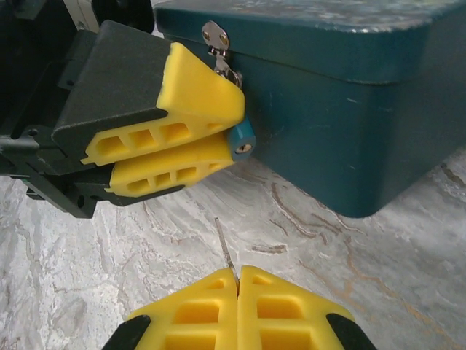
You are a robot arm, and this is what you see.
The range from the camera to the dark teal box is 9.2 centimeters.
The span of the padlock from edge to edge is 1.3 centimeters.
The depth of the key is 19.8 centimeters.
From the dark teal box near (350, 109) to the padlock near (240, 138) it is 4.7 centimeters.
